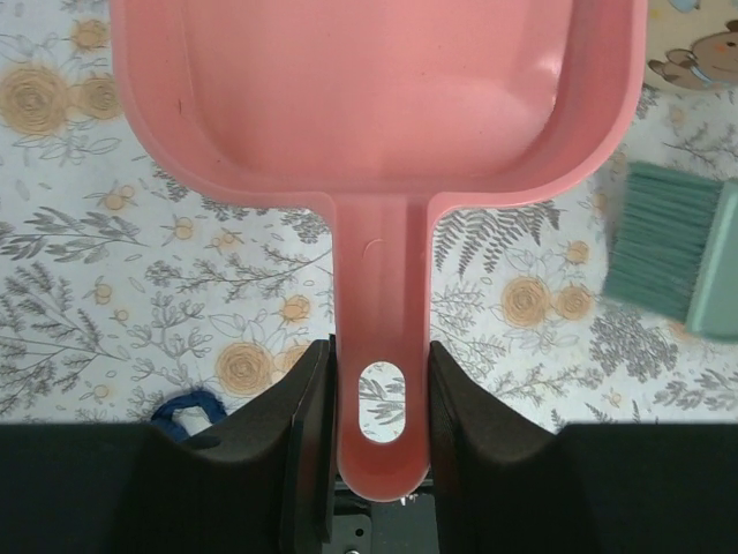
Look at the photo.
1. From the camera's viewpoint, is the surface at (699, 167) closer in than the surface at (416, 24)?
no
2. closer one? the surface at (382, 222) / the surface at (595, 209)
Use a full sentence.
Comparing how far the surface at (382, 222) and the surface at (595, 209) are from the camera, the nearer is the surface at (382, 222).
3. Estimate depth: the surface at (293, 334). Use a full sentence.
The surface at (293, 334) has a depth from the camera of 35.8 cm.
